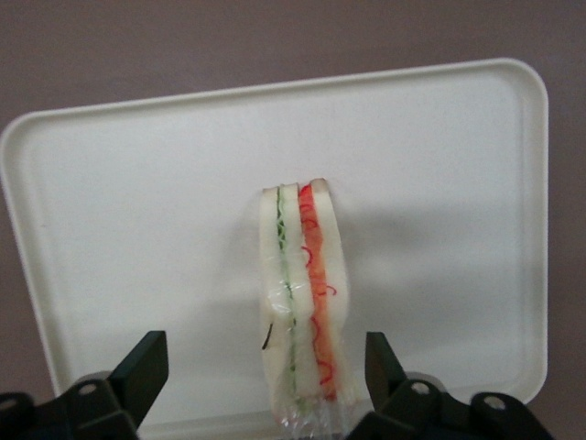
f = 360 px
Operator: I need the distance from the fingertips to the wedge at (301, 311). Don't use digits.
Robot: Fifty-one millimetres.
